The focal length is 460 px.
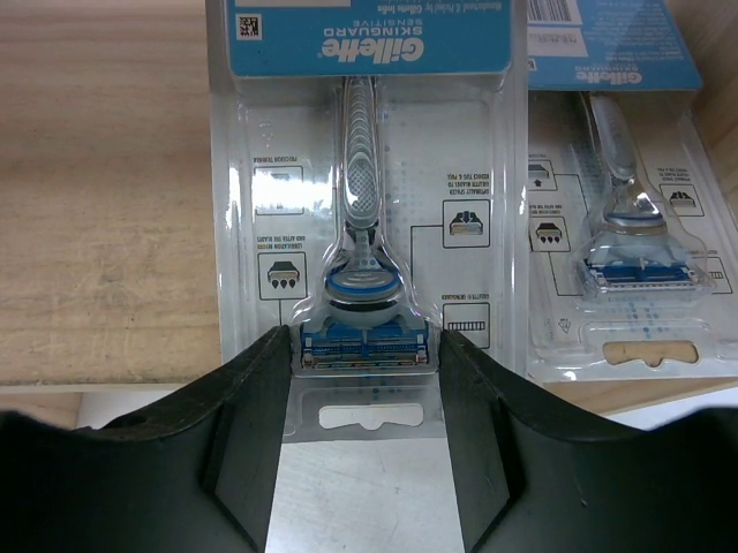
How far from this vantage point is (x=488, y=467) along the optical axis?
0.281 feet

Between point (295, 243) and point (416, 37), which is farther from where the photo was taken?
point (295, 243)

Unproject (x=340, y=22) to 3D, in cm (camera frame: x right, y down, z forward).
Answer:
(-0.7, -6.7, 12.0)

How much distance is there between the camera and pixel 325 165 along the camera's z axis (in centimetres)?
13.9

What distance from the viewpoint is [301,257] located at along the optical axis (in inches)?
5.70

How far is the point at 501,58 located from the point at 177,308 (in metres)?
0.133

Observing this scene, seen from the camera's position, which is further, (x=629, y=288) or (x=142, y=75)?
(x=142, y=75)

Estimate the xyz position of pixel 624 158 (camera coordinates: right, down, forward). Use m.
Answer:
(0.103, -0.046, 0.179)

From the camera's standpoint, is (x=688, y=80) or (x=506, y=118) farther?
(x=688, y=80)

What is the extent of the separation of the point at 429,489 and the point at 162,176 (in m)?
0.285

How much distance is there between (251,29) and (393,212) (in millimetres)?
64

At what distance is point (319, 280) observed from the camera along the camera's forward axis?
14.6 centimetres

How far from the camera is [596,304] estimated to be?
170mm

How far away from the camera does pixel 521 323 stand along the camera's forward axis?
0.503 feet

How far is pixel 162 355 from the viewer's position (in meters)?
0.156

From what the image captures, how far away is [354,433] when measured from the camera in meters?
0.145

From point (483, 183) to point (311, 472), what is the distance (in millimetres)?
277
